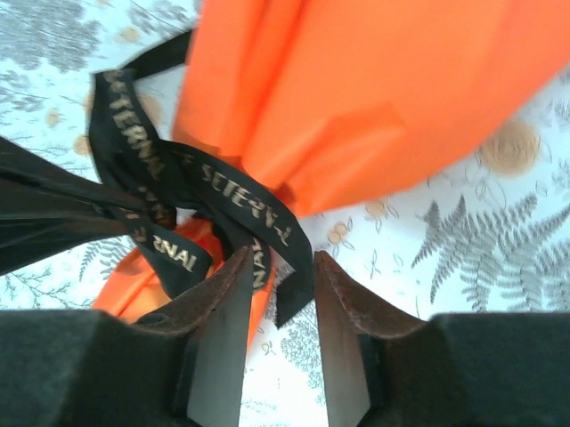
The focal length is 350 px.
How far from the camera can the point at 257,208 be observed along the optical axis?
0.660ft

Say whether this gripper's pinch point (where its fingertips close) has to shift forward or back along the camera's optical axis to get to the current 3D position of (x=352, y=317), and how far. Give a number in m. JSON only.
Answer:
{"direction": "back", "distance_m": 0.072}

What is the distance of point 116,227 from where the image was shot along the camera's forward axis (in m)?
0.173

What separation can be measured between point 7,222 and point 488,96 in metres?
0.231

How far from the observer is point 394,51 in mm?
171

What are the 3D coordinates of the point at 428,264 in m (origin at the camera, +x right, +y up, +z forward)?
(0.101, -0.037, 0.248)

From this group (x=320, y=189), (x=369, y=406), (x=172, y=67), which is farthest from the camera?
(x=172, y=67)

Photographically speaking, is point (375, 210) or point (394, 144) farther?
point (375, 210)

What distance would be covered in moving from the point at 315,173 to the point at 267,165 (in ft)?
0.091

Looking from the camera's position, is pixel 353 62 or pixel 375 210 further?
pixel 375 210

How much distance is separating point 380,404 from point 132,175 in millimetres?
199

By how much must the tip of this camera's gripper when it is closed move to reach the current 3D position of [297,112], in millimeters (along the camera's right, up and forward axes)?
(8, 73, 40)

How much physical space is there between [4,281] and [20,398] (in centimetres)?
38.0

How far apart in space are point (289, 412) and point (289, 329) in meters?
0.061

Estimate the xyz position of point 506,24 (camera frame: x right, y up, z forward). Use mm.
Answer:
(107, 91, 169)

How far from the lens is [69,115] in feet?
1.046

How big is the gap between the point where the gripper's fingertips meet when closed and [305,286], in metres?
0.111

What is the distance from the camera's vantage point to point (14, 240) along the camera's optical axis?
0.484ft

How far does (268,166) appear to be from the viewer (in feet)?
0.660

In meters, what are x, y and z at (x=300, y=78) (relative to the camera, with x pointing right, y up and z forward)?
(0.007, 0.072, 0.187)

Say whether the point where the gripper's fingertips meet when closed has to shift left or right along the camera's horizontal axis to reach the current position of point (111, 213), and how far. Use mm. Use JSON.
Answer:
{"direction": "left", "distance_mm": 82}

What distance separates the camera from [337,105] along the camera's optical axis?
7.05 inches

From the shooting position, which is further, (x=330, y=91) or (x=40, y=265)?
(x=40, y=265)

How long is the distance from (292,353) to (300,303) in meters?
0.039

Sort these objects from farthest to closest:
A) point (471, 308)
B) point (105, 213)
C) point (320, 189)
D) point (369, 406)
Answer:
point (471, 308)
point (320, 189)
point (105, 213)
point (369, 406)

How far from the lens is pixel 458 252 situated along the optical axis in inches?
9.62

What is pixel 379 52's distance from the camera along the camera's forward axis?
0.566 ft
